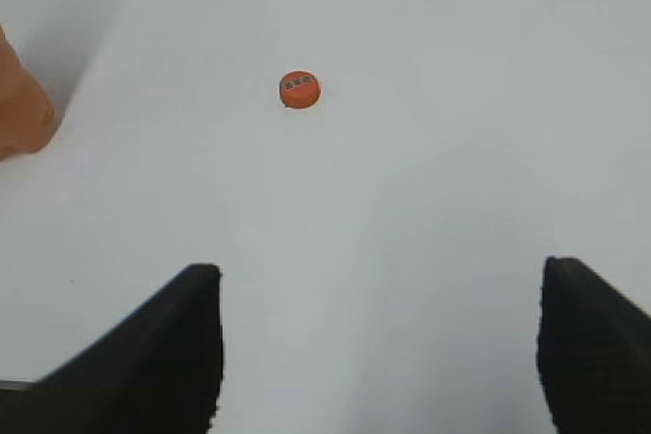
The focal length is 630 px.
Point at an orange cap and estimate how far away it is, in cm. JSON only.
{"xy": [300, 90], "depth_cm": 47.2}
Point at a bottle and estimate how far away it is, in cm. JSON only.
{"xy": [13, 106], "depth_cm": 41.7}
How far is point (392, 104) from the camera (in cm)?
48.3
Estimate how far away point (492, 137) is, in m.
0.464
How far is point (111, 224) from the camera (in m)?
0.412
